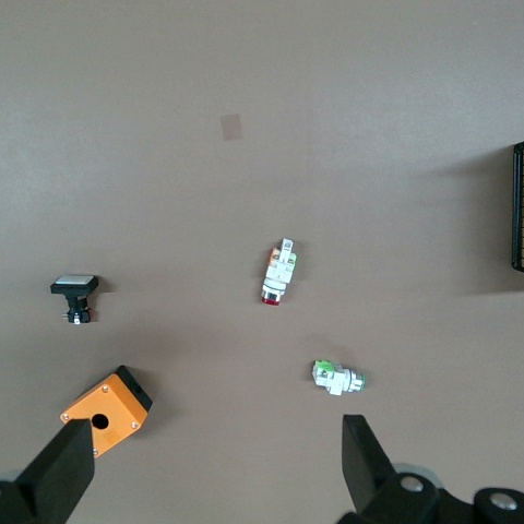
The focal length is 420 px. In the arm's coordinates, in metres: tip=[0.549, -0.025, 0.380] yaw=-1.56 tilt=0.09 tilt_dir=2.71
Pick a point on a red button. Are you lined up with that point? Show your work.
Red button: at (276, 273)
Spot straight below the gripper: (250, 263)
Offset right in the picture ≈ 0.033 m
Offset up in the picture ≈ -0.008 m
Picture right, in the arm's axes = (cos(yaw), sin(yaw)) = (cos(-1.56), sin(-1.56)) = (0.011, -1.000)
Picture up, in the arm's axes = (-sin(yaw), cos(yaw)) = (1.000, 0.011)
Move = offset right × picture right + offset up × picture up = 0.033 × (0.011, -1.000) + (-0.008) × (1.000, 0.011) = (-0.008, -0.033) m
Goal = tip + move = (0.549, -0.025) + (-0.008, -0.033) = (0.541, -0.058) m
Length of the move = √((-0.008)² + (-0.033)²) = 0.034 m
Lined up (within 0.02 m)? 0.034 ≥ 0.02, so no
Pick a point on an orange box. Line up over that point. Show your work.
Orange box: at (108, 409)
Spot straight below the gripper: (250, 263)
Offset right in the picture ≈ -0.176 m
Offset up in the picture ≈ -0.171 m
Picture right, in the arm's axes = (cos(yaw), sin(yaw)) = (cos(-1.56), sin(-1.56)) = (0.011, -1.000)
Picture up, in the arm's axes = (-sin(yaw), cos(yaw)) = (1.000, 0.011)
Move = offset right × picture right + offset up × picture up = -0.176 × (0.011, -1.000) + (-0.171) × (1.000, 0.011) = (-0.173, 0.174) m
Goal = tip + move = (0.549, -0.025) + (-0.173, 0.174) = (0.376, 0.149) m
Length of the move = √((-0.173)² + 0.174²) = 0.245 m
Already lined up (within 0.02 m)? 0.245 ≥ 0.02, so no
